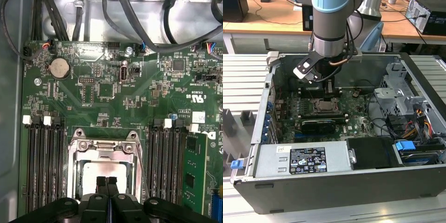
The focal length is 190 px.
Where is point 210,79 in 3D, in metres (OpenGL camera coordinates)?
(0.097, 0.031, -0.189)

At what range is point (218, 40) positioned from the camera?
208mm

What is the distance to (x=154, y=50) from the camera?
17.9cm

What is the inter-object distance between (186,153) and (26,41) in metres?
0.199

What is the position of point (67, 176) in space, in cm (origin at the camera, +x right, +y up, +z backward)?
(-4.6, -6.8, -18.8)

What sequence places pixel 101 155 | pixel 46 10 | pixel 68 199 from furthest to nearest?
pixel 46 10 > pixel 101 155 > pixel 68 199

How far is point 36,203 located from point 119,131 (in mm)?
115

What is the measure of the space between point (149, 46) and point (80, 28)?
0.086m

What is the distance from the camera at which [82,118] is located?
19.0cm

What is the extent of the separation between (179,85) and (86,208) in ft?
0.494

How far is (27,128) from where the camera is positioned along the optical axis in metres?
0.177

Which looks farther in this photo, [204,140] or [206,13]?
[206,13]

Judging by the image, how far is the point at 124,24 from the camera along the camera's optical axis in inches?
8.18

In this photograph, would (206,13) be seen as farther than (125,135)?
Yes

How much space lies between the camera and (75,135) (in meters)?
0.188

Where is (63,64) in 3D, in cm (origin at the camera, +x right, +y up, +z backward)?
(-4.9, 4.8, -18.5)

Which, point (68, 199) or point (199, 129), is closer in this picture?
point (68, 199)

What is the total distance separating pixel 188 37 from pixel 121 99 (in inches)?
4.07

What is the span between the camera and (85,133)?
19.0 centimetres

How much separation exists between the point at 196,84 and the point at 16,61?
184mm

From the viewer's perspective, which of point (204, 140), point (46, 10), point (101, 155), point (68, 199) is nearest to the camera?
point (68, 199)

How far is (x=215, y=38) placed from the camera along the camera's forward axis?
8.18 inches

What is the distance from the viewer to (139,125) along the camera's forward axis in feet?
0.633
